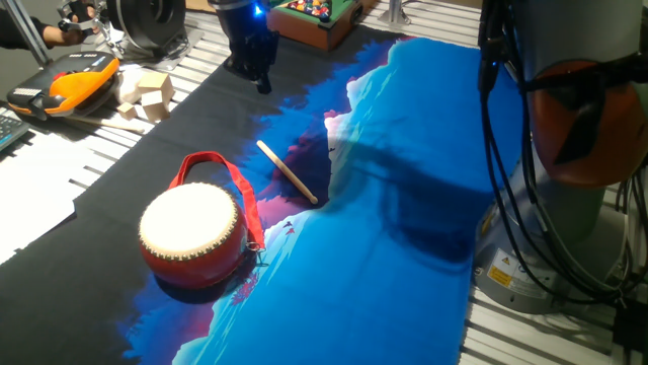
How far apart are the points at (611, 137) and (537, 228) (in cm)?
22.1
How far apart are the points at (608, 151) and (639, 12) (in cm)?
13.2
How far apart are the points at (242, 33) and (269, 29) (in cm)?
8.7
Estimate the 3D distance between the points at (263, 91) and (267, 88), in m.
0.014
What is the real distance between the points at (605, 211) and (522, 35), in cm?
21.8
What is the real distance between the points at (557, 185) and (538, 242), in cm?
16.7
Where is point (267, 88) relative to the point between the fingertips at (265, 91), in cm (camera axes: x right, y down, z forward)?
0.4, -0.5, -0.4
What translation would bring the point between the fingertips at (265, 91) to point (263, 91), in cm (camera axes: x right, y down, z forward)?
-0.2, 0.3, -1.4
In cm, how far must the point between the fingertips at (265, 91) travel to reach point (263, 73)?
3.7
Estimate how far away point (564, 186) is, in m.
0.516
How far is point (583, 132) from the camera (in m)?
0.475
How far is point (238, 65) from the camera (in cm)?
74.5
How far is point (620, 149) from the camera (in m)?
0.468
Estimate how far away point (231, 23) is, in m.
0.710
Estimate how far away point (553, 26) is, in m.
0.461
